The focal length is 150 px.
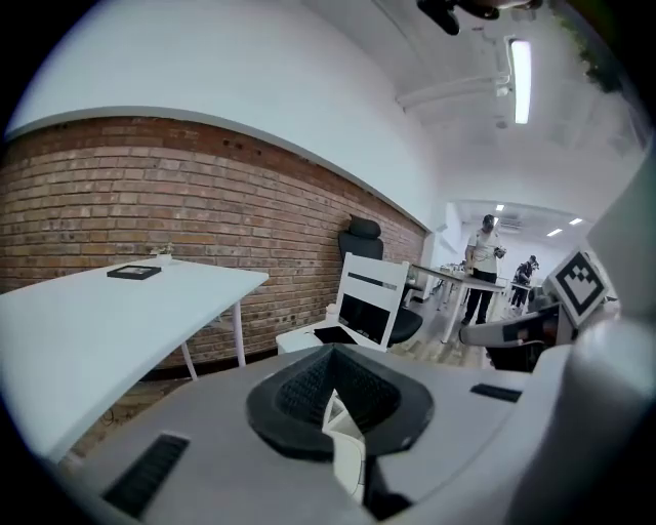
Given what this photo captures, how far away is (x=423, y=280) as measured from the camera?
2631mm

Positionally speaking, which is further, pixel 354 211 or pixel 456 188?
pixel 456 188

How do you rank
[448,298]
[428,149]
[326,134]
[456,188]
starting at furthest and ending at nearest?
1. [448,298]
2. [456,188]
3. [428,149]
4. [326,134]

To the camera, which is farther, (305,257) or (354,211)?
(354,211)

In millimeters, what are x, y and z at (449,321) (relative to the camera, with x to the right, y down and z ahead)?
(1272, 613, 1345)

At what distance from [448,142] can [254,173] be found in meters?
3.211

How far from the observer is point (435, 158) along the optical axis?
7.149 ft

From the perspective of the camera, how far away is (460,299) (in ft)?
4.211

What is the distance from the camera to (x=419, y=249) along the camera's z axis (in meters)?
2.530

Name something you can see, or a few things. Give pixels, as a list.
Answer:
- bin (285, 418)

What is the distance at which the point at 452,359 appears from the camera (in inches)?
42.77

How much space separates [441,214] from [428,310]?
5.689ft

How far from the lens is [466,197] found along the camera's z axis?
80.75 inches

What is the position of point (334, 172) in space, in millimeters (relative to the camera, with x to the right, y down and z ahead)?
(36, -692, 1066)

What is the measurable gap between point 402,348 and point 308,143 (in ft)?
5.910

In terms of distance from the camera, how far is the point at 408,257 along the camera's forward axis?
2233 millimetres

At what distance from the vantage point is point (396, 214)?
5.785ft

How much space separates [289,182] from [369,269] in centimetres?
70.7
